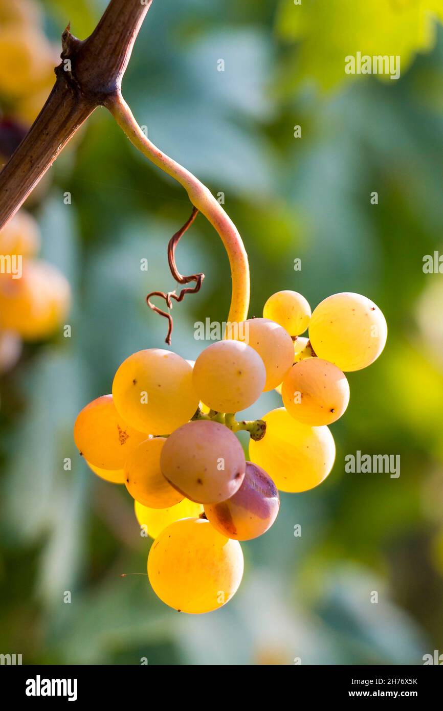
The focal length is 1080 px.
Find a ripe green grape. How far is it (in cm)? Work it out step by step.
Pixel: (195, 567)
Endpoints: (154, 540), (235, 592)
Size in the image = √((235 − 154)² + (592 − 540)²) = 96 px
Actual size ≈ 1.5 cm
Distance from the camera = focal length × actual size / size in the image = 1080 × 1.5 / 96 = 16.9 cm
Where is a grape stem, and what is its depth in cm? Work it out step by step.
Pixel: (198, 202)
Endpoints: (116, 91), (247, 317)
Size in the image = √((247 − 116)² + (317 − 91)²) = 261 px
Actual size ≈ 3.9 cm
Distance from the camera = focal length × actual size / size in the image = 1080 × 3.9 / 261 = 16.1 cm
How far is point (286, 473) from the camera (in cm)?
17.9
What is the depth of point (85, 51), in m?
0.16
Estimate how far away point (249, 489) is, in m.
0.16
